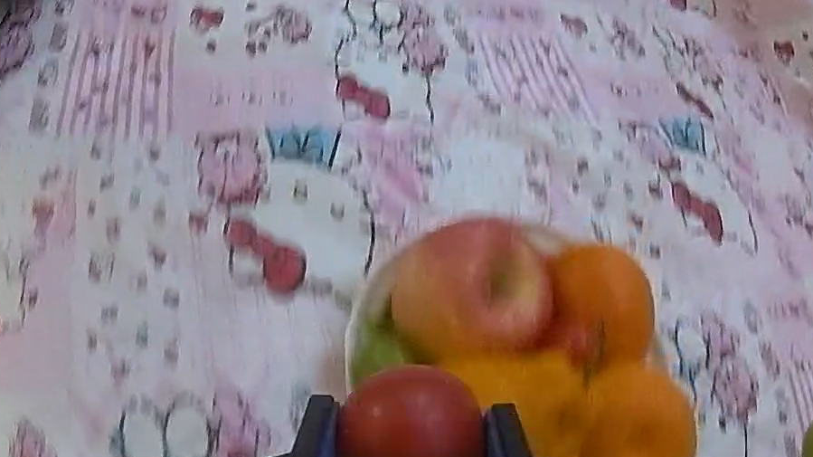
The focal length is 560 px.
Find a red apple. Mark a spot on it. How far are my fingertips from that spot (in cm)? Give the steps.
Where the fingertips would meet: at (408, 421), depth ≈ 13.1 cm
Red apple: at (468, 290), depth ≈ 26.0 cm
Ahead = object depth - fingertip depth = 26.0 - 13.1 = 12.9 cm
Right of the fingertips ≈ 2.8 cm
Down from the fingertips ≈ -2.8 cm
Straight-line distance = √(ahead² + right² + down²) = √(12.9² + 2.8² + (-2.8)²) = 13.5 cm
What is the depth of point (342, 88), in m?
0.396
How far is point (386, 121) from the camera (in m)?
0.392
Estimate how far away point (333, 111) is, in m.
0.383
